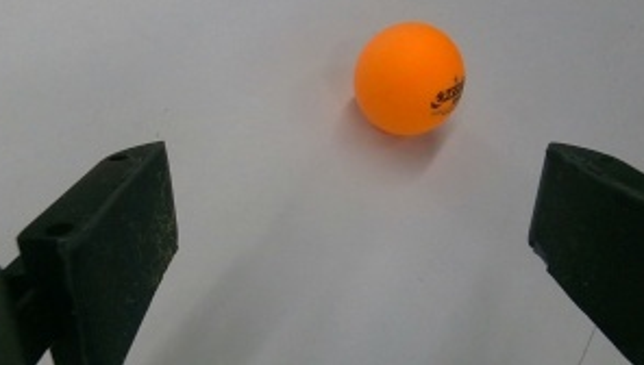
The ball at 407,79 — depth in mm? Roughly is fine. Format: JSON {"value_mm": 158}
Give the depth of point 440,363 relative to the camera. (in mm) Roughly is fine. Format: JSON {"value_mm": 146}
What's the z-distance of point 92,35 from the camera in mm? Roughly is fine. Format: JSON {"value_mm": 184}
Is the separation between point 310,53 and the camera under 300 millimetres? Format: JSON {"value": true}
